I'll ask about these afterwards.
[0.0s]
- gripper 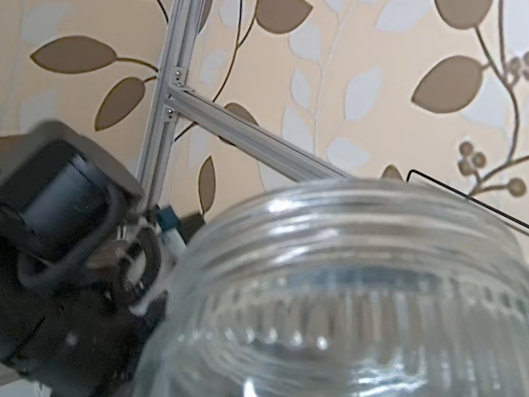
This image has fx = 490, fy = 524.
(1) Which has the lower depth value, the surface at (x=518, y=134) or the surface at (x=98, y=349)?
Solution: the surface at (x=98, y=349)
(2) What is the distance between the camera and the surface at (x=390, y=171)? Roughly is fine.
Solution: 58 cm
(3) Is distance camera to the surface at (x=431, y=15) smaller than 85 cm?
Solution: yes
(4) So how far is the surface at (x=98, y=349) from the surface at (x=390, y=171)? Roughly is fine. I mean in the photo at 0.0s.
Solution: 38 cm
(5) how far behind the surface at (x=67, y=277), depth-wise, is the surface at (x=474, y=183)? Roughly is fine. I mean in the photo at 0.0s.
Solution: 21 cm
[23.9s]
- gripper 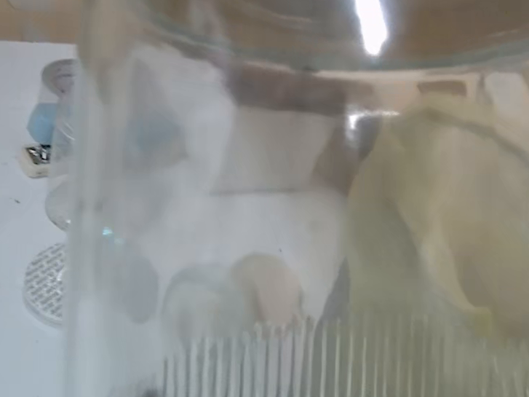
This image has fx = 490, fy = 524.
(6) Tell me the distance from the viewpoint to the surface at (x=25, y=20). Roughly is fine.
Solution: 81 cm
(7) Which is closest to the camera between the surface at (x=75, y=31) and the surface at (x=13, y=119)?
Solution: the surface at (x=13, y=119)
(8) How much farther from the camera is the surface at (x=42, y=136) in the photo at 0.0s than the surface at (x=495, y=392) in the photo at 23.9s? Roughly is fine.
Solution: 20 cm
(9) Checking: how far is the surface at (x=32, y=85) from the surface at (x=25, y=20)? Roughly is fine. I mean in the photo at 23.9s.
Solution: 18 cm
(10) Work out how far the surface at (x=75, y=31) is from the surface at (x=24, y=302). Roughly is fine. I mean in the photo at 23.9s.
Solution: 53 cm
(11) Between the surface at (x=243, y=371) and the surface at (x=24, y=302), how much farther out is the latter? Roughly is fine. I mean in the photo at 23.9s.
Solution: 40 cm
